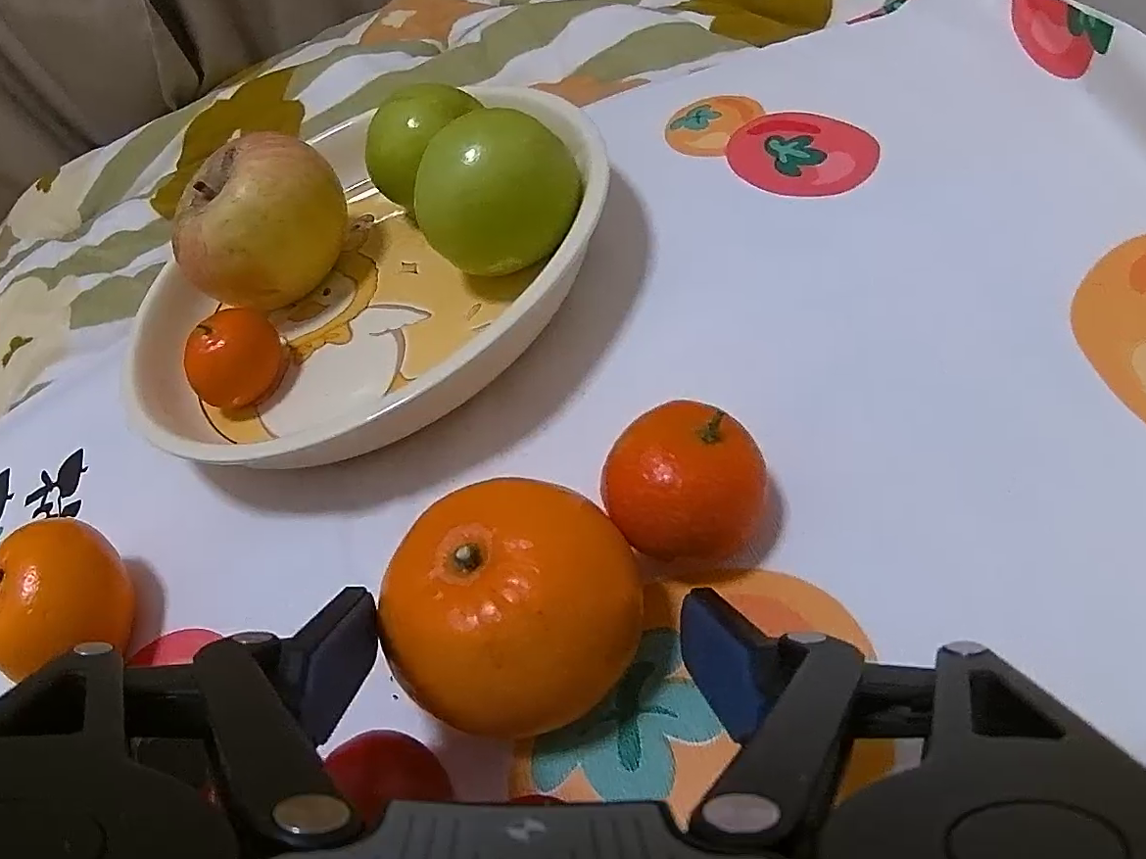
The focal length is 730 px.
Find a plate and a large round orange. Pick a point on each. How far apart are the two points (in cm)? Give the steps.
Plate: pixel (401, 337), depth ~ 25.3 cm
Large round orange: pixel (509, 606), depth ~ 12.3 cm
Difference across the image ~ 7.4 cm
Depth difference = 25.3 - 12.3 = 13.0 cm
Total distance = sqrt(difference across the image**2 + depth difference**2) = sqrt(7.4**2 + 13.0**2) = 15.0 cm
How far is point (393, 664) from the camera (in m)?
0.134
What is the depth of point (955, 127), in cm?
23.8
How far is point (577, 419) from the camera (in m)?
0.214
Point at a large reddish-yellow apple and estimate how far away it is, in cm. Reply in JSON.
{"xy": [264, 213], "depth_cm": 24.5}
